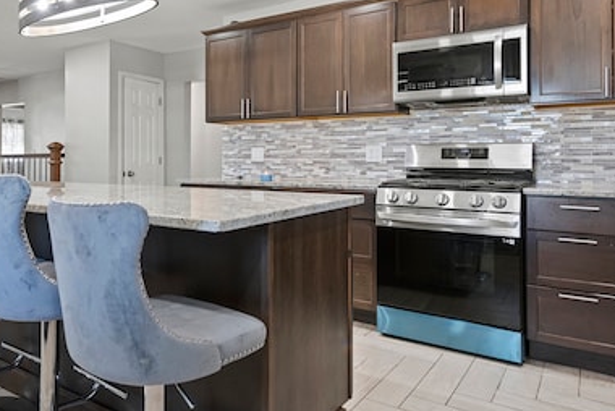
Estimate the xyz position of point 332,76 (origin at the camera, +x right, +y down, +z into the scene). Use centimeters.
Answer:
(18, -99, 384)

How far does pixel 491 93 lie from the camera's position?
325 cm

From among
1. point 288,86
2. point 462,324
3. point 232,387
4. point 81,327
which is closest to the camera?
point 81,327

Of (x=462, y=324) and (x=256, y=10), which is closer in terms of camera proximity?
(x=462, y=324)

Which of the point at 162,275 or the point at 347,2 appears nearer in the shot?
the point at 162,275

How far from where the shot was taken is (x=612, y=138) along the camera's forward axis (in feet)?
10.9

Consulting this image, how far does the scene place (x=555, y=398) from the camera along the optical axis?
8.78 feet

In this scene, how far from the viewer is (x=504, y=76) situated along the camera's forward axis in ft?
10.5

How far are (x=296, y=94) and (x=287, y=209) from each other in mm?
2606

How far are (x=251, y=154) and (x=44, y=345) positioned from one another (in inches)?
125

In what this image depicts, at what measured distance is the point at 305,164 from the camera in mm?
4388

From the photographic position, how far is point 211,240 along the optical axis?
170 centimetres

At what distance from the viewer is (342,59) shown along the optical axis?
12.5ft

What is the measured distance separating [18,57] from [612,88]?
6.42 m

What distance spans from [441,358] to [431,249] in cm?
61

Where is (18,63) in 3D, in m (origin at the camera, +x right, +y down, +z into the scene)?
(-4.08, -1.99, 6.47)

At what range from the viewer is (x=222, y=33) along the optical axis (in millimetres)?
4272

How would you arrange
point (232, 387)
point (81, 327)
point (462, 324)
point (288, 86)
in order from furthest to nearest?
point (288, 86) → point (462, 324) → point (232, 387) → point (81, 327)

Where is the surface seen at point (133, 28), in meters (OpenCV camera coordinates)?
(-1.82, -1.85, 4.91)

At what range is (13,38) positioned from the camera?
202 inches

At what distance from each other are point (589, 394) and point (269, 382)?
6.16ft

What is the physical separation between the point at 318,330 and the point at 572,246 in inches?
66.7
